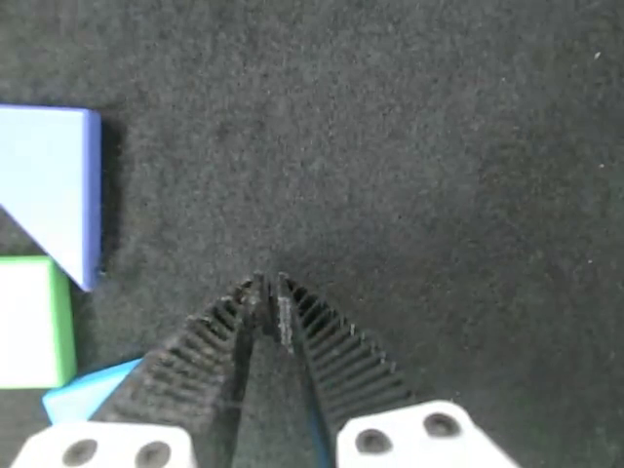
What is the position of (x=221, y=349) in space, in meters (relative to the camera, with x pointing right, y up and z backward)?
(-0.018, -0.026, -0.095)

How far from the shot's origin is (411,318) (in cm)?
13.0

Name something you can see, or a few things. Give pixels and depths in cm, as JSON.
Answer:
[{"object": "green square", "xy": [34, 323], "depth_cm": 11.8}, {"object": "purple-blue triangle", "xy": [55, 184], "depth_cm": 11.7}]

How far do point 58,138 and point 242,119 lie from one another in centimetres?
4.8

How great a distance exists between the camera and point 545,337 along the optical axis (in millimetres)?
132

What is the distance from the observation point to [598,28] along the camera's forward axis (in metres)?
0.12

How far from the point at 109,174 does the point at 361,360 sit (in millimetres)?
85

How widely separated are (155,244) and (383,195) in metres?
0.07

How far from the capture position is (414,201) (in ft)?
0.41

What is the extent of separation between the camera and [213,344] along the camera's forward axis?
97 millimetres

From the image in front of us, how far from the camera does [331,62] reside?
0.400 ft

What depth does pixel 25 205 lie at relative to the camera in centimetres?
11.8

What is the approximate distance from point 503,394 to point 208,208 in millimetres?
104

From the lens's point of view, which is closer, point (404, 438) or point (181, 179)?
point (404, 438)

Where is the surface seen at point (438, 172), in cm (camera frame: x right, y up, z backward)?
(3.7, 1.6, -12.6)

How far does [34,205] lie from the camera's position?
118 mm

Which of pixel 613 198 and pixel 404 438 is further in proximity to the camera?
pixel 613 198

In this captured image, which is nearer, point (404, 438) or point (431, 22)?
point (404, 438)
